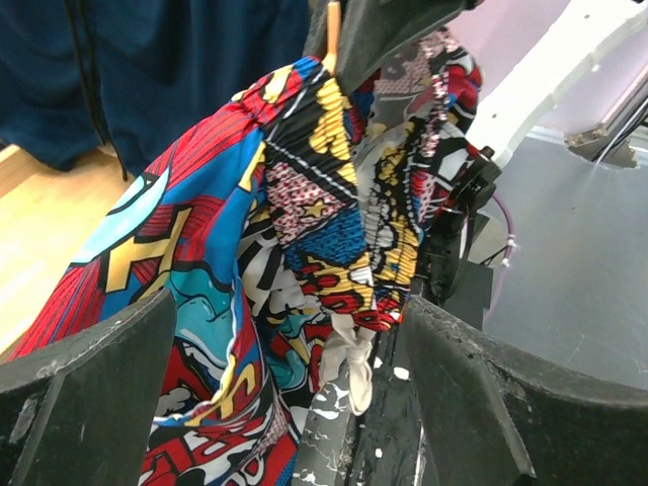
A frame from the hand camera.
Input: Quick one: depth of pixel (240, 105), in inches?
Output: Around 6.3 inches.
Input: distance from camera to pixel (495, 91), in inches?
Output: 19.5 inches or so.
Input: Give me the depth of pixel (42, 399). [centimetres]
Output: 6.7 centimetres, roughly.
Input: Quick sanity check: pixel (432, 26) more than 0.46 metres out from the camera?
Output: No.
